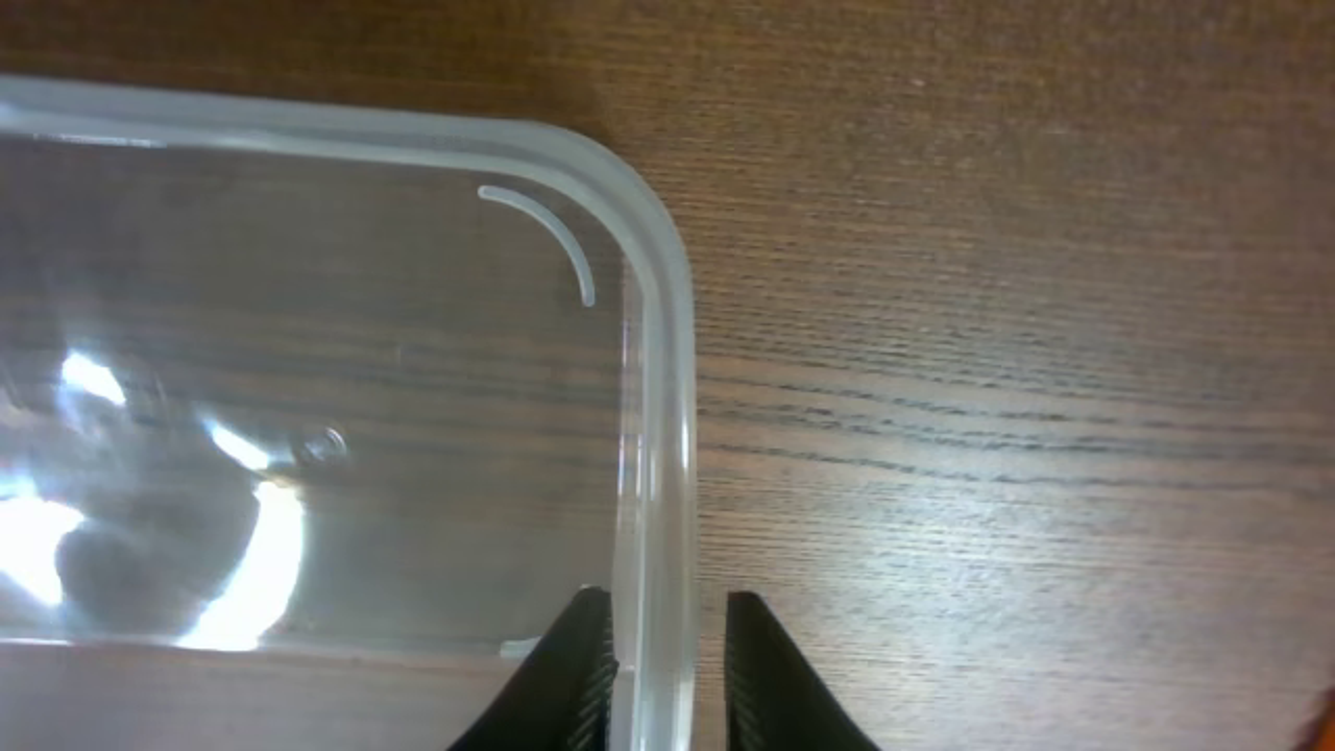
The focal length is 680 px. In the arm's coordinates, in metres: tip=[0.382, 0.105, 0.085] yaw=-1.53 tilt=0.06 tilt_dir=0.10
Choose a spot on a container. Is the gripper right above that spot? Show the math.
Container: pixel (349, 345)
Going straight down, the gripper lands at: (664, 377)
Gap right in the image ≈ -0.085 m
Gap up in the image ≈ 0.007 m
Image right, in the arm's axes = (cos(yaw), sin(yaw)) = (cos(-1.53), sin(-1.53)) = (0.041, -0.999)
Image up, in the arm's axes = (-sin(yaw), cos(yaw)) = (0.999, 0.041)
Move = gap right × image right + gap up × image up = -0.085 × (0.041, -0.999) + 0.007 × (0.999, 0.041) = (0.004, 0.085) m
Target = tip + move = (0.382, 0.105) + (0.004, 0.085) = (0.386, 0.190) m
Length of the move = √(0.004² + 0.085²) = 0.085 m
Lined up (within 0.02 m)? 0.085 ≥ 0.02, so no
